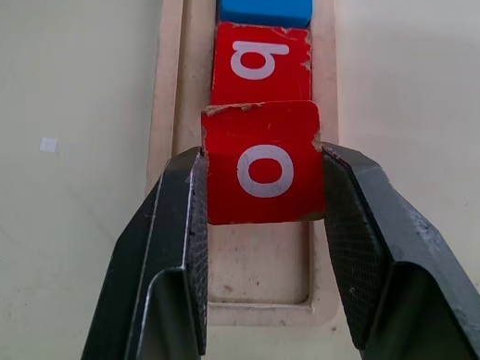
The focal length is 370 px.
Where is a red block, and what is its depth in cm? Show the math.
Location: (262, 147)
Edge pixels: (259, 104), (267, 221)
Span in the image = √((267 - 259)² + (221 - 104)²) = 117 px
Real span ≈ 3.1 cm
Distance = focal length · real span / span in the image = 370 · 3.1 / 117 = 9.8 cm
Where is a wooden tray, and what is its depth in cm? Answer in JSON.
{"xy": [271, 269], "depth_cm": 10.6}
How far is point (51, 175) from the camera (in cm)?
11.4
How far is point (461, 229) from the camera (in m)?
0.114
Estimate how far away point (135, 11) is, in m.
0.127
